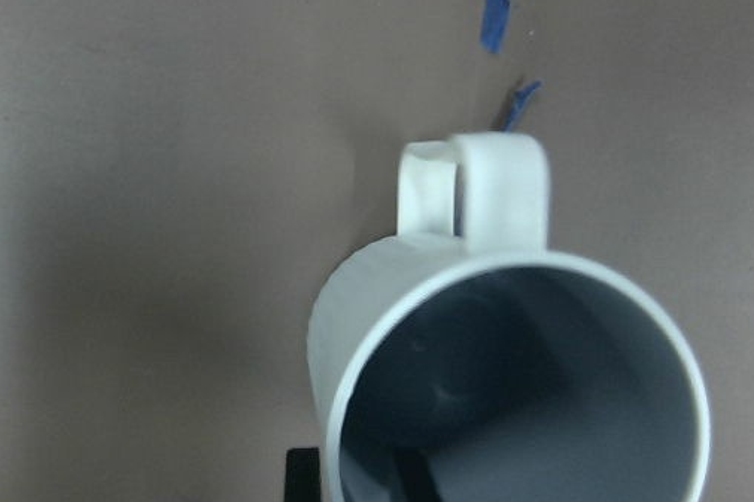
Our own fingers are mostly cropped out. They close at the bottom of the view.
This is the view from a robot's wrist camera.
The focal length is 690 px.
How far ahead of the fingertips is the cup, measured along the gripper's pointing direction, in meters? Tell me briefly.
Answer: 0.065 m or so.
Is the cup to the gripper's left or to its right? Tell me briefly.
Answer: I'm going with right.
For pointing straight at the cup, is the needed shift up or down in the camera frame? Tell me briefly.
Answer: Move the hand up.
